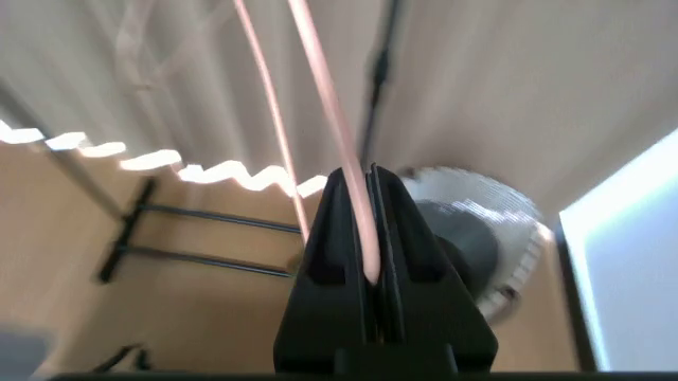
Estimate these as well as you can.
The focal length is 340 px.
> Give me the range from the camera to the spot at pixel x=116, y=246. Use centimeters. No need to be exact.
About 108 centimeters.
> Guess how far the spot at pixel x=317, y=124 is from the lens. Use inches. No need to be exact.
It's 40 inches away.
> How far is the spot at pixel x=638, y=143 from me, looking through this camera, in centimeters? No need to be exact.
That's 86 centimeters.
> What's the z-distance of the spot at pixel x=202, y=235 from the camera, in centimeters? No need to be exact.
I'd estimate 111 centimeters.
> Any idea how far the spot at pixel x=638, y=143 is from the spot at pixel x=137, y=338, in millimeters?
1421 millimeters or so.
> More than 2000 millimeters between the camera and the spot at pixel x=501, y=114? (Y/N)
N
